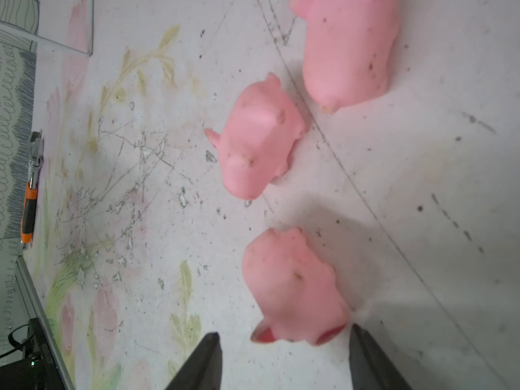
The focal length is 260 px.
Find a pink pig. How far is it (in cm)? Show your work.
Location: (347, 9)
Opposite edges: (305, 45), (399, 28)
Size in the image = sqrt((399 - 305)**2 + (45 - 28)**2) = 96 px
Real size ~ 3.1 cm
Distance = focal length * real size / size in the image = 260 * 3.1 / 96 = 8.4 cm
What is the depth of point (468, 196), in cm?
8.2
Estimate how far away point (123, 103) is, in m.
0.242
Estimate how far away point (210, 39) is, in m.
0.164
